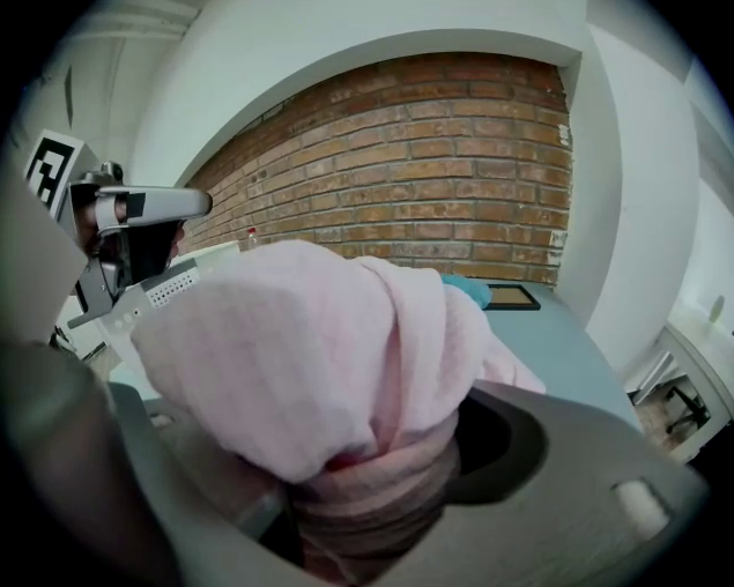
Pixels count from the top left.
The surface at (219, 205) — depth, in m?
Close to 0.76 m.
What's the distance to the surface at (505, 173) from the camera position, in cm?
33 cm, roughly.
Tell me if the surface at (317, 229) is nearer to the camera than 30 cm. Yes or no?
No.
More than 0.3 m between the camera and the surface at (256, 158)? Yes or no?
Yes.
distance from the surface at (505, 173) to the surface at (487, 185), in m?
~0.06 m
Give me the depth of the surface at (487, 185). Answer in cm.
Depth: 37 cm.
